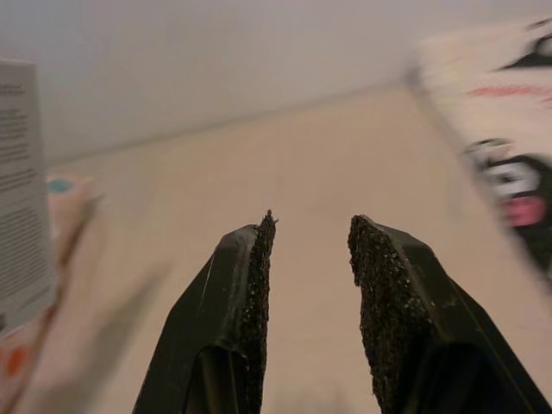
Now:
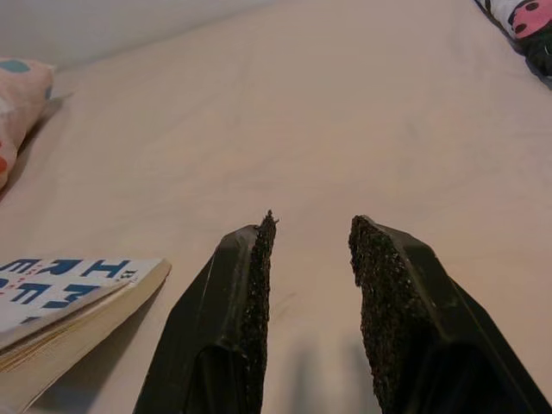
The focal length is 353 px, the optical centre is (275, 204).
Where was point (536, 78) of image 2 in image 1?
[533, 270]
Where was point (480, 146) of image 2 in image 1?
hidden
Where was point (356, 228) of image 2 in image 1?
on the gripper
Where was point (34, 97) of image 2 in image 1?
[77, 212]
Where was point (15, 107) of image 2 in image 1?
[64, 227]
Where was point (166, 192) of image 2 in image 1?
hidden
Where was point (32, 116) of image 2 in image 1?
[74, 229]
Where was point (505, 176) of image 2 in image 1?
hidden
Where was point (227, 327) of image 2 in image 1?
on the gripper
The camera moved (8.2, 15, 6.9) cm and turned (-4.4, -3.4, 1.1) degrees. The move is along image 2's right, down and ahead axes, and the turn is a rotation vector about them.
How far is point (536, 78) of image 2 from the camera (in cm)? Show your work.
In image 1: (533, 270)
Lens distortion: small
Corrected for the turn = (533, 270) rotated by (4.4, 3.4, -1.1) degrees = (565, 239)
Parallax in y = 239 - 78 = 161 px
Pixels from centre = 239 - 204 = 35 px
Depth = (focal length × move down - pixels from centre × move ahead) / parallax = (353 × 15 - 35 × 6.9) / 161 = (5295 - 241.5) / 161 = 5053.5 / 161 = 31.4 cm
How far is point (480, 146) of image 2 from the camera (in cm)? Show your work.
In image 1: hidden, so can't triangulate
Depth by eye ≈ 27.5 cm
